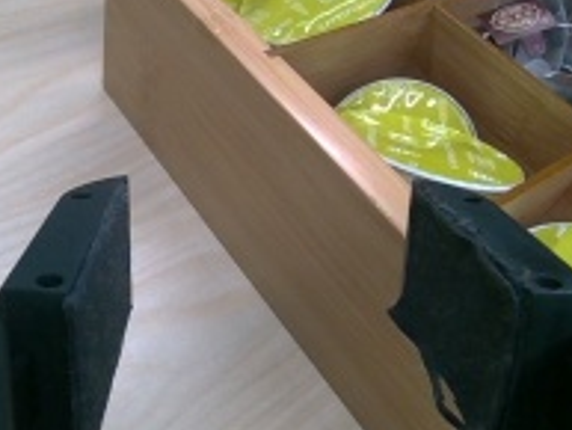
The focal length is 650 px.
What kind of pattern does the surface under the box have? Pale wood grain
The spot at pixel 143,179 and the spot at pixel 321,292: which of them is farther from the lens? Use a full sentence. As for the spot at pixel 143,179 and the spot at pixel 321,292, the farther away is the spot at pixel 143,179.
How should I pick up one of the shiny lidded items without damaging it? Gently, by its rim
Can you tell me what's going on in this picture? Two dark gripper fingers are positioned near a wooden box with compartments holding shiny yellow-green packets and some clear-and-purple items, all on a light wood-grain surface.
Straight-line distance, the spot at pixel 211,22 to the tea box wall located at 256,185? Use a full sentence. As the crow flies, the spot at pixel 211,22 to the tea box wall located at 256,185 is 5.0 centimetres.
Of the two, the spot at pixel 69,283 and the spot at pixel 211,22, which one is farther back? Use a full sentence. In this photo, of the spot at pixel 69,283 and the spot at pixel 211,22, the more distant one is the spot at pixel 211,22.
